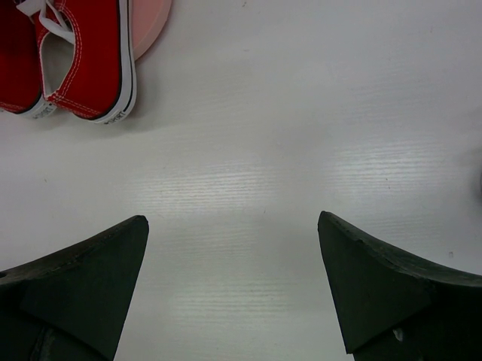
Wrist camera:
Q1. If the next step is backing off from the red sneaker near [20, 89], which way, right or left in the camera image, should the gripper head?
A1. right

Q2. If a plan requires the red sneaker to be right of the gripper in the camera view, is that requirement met?
A2. no

Q3. Using the usual image convention with the origin at the top-left corner, which has a smaller row index: the red sneaker or the shoe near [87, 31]?
A3. the shoe

Q4. Someone facing the camera is told to glance toward the shoe. With 12 o'clock straight ahead, should they glance nearer 3 o'clock or 9 o'clock?
A4. 3 o'clock

Q5. To set a sponge in the opposite half of the image from the shoe, should the robot put it in the right or left half?
A5. right

